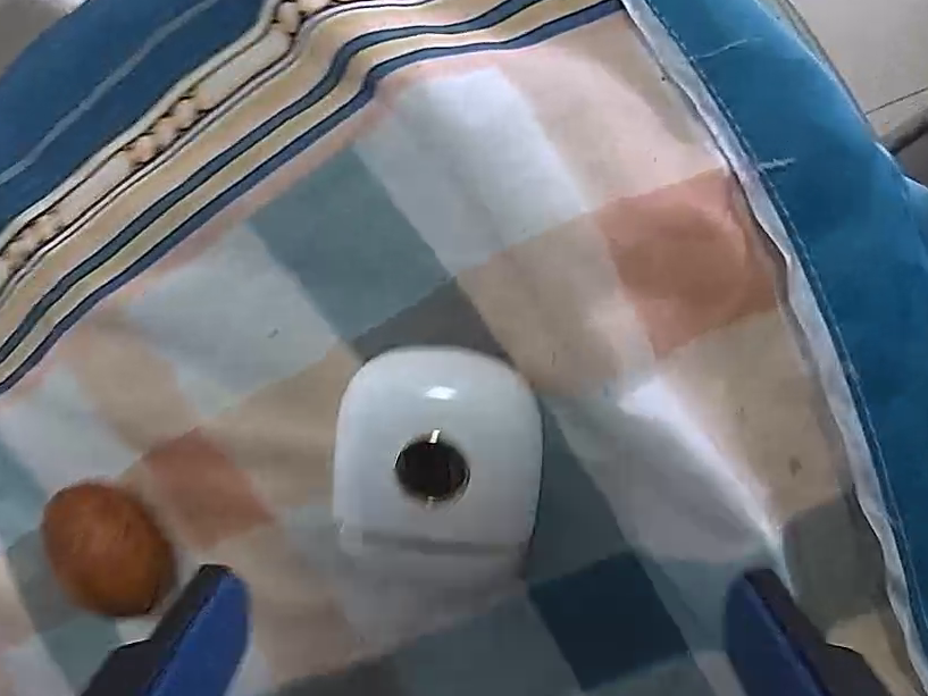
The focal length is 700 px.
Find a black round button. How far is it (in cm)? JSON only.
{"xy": [436, 464], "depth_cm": 14.4}
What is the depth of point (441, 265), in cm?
14.7
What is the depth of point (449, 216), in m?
0.142
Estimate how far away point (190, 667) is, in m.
0.089
